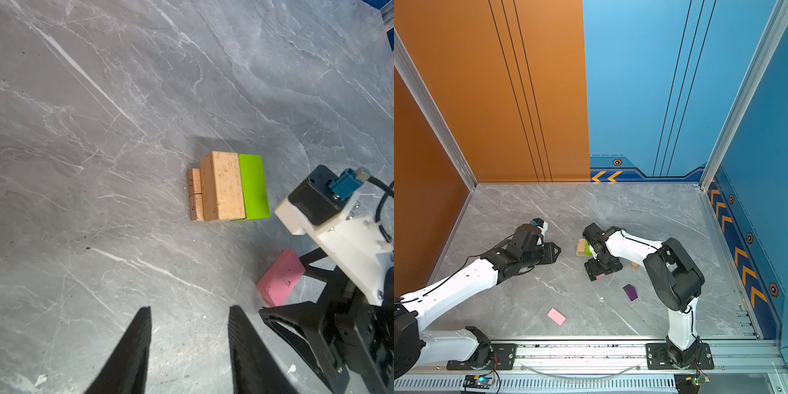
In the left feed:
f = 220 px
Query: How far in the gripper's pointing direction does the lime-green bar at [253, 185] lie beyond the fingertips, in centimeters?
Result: approximately 13.6 cm
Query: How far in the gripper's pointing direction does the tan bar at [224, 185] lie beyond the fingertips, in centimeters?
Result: approximately 12.3 cm
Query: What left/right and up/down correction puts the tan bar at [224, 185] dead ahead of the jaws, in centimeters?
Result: 3.3 cm to the right; 0.2 cm up
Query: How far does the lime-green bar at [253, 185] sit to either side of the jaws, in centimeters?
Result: 6.5 cm to the right
